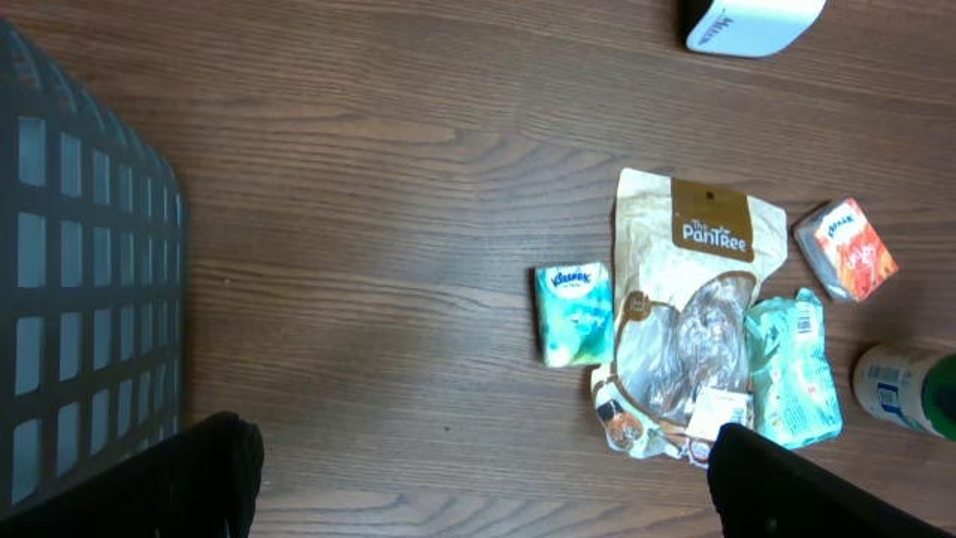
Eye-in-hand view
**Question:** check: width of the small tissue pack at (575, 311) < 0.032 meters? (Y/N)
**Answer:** N

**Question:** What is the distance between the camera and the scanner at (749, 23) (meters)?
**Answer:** 0.373 meters, roughly.

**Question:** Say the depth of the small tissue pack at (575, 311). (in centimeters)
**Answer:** Roughly 35.9 centimeters from the viewpoint.

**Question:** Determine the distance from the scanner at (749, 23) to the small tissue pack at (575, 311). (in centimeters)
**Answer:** 26.2 centimeters

